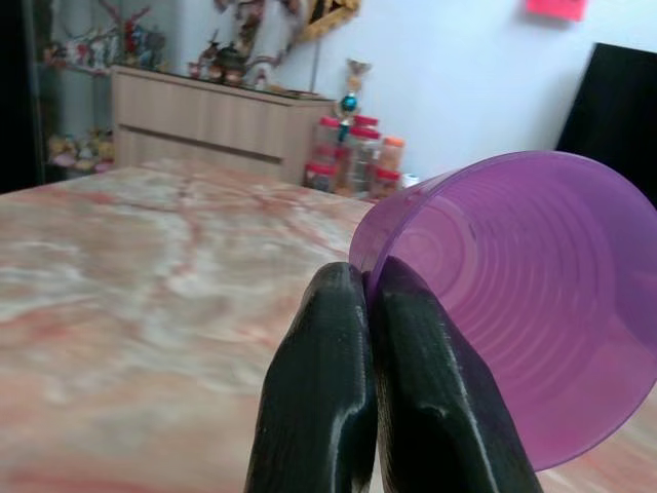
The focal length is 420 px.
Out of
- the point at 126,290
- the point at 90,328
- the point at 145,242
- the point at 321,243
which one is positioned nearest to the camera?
the point at 90,328

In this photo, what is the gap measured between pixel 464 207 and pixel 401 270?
74 mm

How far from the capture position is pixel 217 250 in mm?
546

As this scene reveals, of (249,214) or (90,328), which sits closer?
(90,328)

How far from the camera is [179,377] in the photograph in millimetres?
321

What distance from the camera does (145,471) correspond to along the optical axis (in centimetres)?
24.4

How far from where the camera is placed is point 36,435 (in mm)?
253

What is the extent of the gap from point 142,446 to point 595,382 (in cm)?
25.4

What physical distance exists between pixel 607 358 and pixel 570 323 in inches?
0.62

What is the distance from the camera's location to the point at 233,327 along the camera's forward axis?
0.39 m

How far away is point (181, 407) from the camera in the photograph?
29.4 centimetres

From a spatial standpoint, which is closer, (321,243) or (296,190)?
(321,243)

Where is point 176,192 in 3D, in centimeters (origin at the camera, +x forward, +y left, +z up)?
(74.2, 27.5, 9.9)

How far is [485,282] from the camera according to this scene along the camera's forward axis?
15.7cm

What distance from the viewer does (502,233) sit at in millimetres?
147

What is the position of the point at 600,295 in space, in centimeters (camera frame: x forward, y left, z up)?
(12.5, -8.1, -1.4)

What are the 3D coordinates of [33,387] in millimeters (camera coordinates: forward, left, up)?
(285, 203, -95)

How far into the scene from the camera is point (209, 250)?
541 mm

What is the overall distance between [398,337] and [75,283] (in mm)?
433

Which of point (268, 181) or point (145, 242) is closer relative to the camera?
point (145, 242)

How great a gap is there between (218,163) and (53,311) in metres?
0.99

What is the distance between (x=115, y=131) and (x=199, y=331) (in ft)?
3.88

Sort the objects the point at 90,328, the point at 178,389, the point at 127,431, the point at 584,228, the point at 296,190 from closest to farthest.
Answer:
the point at 584,228
the point at 127,431
the point at 178,389
the point at 90,328
the point at 296,190
